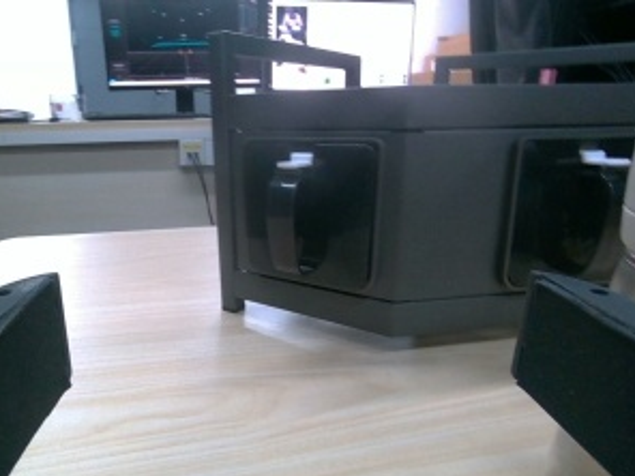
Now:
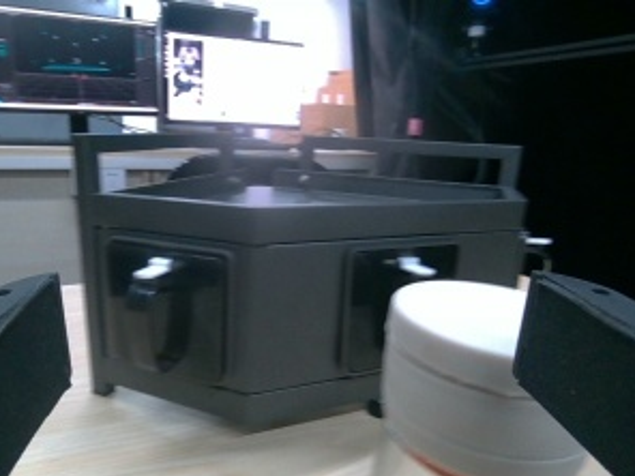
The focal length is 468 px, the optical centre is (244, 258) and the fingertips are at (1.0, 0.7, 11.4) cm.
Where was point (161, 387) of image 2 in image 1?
[296, 300]
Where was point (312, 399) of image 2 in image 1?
[467, 315]
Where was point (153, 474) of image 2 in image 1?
[293, 378]
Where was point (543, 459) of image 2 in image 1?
out of view
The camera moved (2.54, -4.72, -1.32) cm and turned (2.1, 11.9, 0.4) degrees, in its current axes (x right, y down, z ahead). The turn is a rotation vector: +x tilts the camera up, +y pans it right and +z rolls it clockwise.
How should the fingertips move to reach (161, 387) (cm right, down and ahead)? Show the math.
In image 1: (296, 300)
Lens distortion: small
Corrected for the turn = (296, 300) rotated by (-2.1, -11.9, -0.4) degrees = (199, 317)
Disparity in y = 317 - 387 = -70 px
Pixels from centre = 317 - 258 = 59 px
Depth = (focal length · move down - pixels from centre · move ahead) / disparity = (468 · (-4.72) - 59 · (-1.32)) / (-70) = (-2208.96 - (-77.88)) / (-70) = -2131.08 / (-70) = 30.4 cm
Right of the camera = (x - centre x) · depth / focal length = (161 - 244) · 30.4 / 468 = -5.4 cm
Down from the camera = (y - centre y) · depth / focal length = (387 - 258) · 30.4 / 468 = 8.4 cm
Offset = (right, down, depth) - fingertips = (-5.4, 8.4, 30.4) - (1.0, 0.7, 11.4) = (-6.4, 7.7, 19.0) cm
Would the fingertips close on that exact spot? no
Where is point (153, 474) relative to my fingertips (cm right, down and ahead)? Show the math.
In image 1: (293, 378)
Lens distortion: small
Corrected for the turn = (293, 378) rotated by (-2.1, -11.9, -0.4) degrees = (196, 396)
Disparity in y = 396 - 474 = -78 px
Pixels from centre = 396 - 258 = 138 px
Depth = (focal length · move down - pixels from centre · move ahead) / disparity = (468 · (-4.72) - 138 · (-1.32)) / (-78) = (-2208.96 - (-182.16)) / (-78) = -2026.8 / (-78) = 26.0 cm
Right of the camera = (x - centre x) · depth / focal length = (153 - 244) · 26.0 / 468 = -5.1 cm
Down from the camera = (y - centre y) · depth / focal length = (474 - 258) · 26.0 / 468 = 12.0 cm
Offset = (right, down, depth) - fingertips = (-5.1, 12.0, 26.0) - (1.0, 0.7, 11.4) = (-6.1, 11.3, 14.6) cm
Would the fingertips close on that exact spot? no
